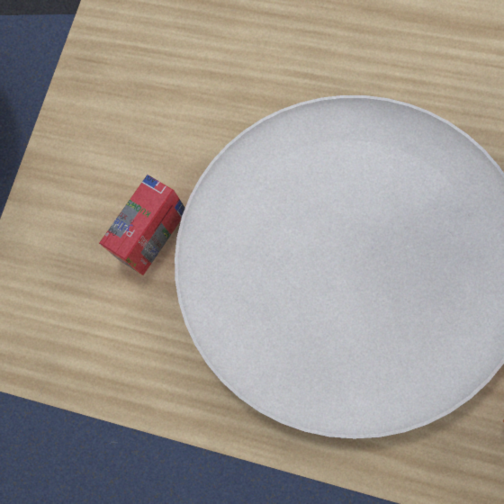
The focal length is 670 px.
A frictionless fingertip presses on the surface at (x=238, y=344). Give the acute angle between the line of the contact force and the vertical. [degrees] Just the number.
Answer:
19
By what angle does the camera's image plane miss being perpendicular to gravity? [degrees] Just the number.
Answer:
17
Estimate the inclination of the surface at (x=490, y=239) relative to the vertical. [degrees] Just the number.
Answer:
69
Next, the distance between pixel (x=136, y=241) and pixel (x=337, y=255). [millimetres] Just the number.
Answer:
126
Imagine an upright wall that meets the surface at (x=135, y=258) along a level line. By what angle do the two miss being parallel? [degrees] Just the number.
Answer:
0
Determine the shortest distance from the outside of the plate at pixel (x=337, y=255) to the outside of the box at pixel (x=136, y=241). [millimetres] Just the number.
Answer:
5
